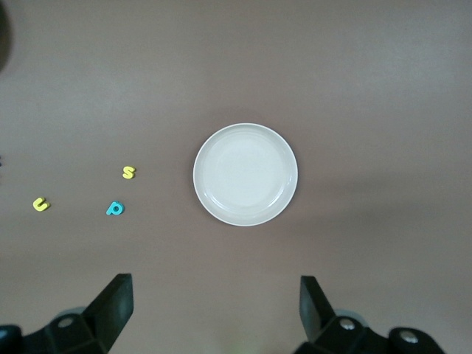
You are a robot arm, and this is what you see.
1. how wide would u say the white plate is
0.20 m
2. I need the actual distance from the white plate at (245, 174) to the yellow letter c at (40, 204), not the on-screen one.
0.41 m
